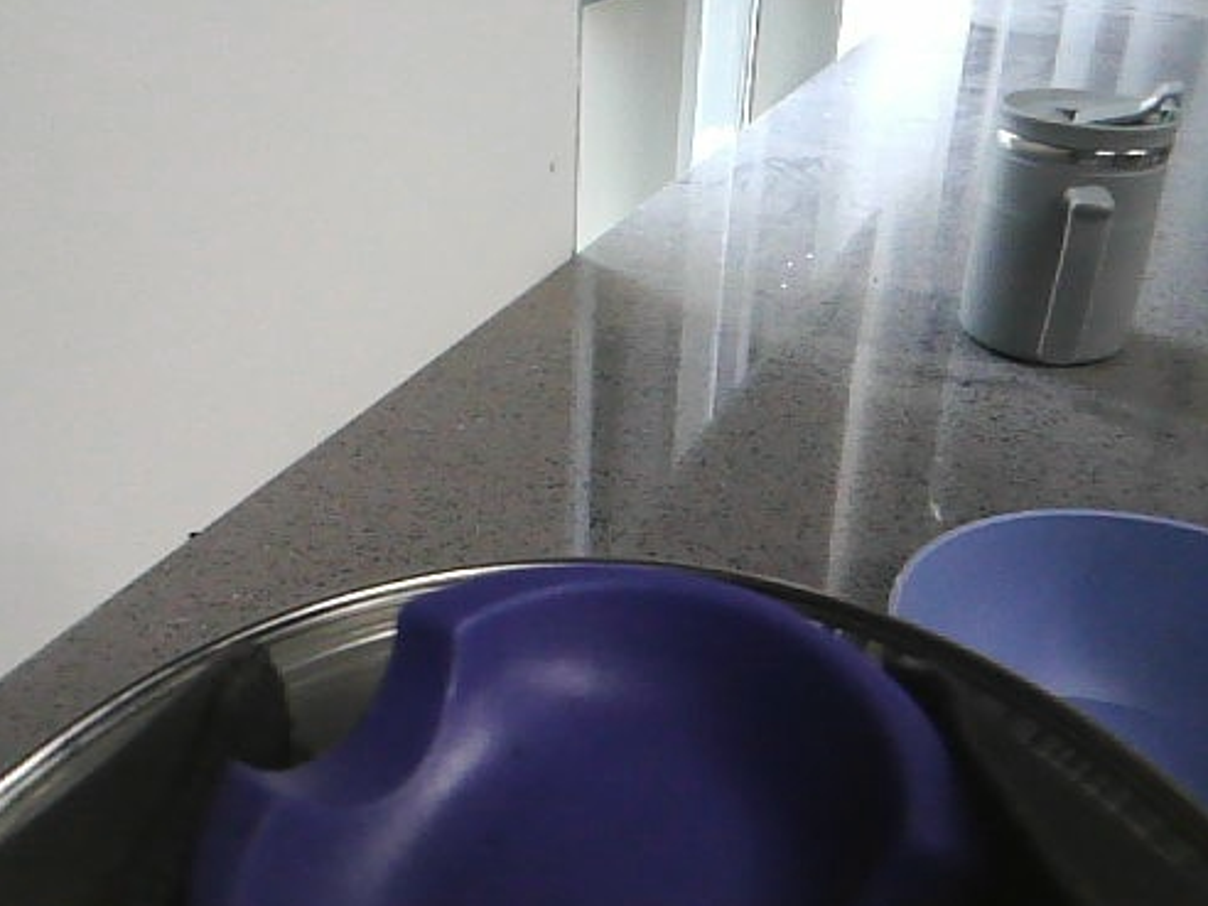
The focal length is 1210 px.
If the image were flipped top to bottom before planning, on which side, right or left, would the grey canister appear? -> Right
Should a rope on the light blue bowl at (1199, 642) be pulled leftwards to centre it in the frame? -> Yes
